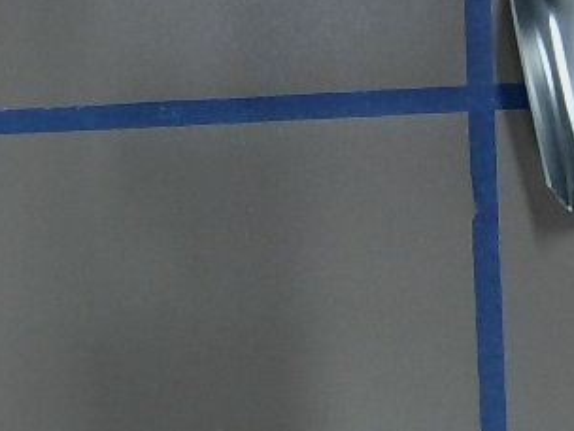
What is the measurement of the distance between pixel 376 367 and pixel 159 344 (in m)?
0.086

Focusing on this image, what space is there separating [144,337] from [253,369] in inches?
1.79

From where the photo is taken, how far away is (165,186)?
34.7 cm

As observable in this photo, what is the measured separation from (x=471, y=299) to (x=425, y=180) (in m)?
0.049

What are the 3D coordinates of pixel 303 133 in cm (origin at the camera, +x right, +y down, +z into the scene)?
(0.6, -3.2, 34.4)

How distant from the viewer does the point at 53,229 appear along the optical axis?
349 mm

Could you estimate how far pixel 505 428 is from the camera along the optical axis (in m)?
0.333

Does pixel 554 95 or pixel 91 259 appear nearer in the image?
pixel 554 95

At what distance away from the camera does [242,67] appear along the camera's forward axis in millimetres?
347

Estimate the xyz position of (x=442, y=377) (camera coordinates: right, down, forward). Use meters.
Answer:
(0.060, 0.062, 0.336)

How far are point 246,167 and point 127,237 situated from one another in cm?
5.5

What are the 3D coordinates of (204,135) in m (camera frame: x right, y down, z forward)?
(-0.033, -0.032, 0.347)

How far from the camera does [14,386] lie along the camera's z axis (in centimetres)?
34.7

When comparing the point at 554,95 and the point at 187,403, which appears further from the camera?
the point at 187,403

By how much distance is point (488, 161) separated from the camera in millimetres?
339

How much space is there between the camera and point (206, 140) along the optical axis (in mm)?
346

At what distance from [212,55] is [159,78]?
0.076 ft

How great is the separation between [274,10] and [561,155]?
12.3cm

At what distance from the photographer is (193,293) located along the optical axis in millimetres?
344

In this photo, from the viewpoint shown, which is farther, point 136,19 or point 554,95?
point 136,19

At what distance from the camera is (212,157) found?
0.346 metres
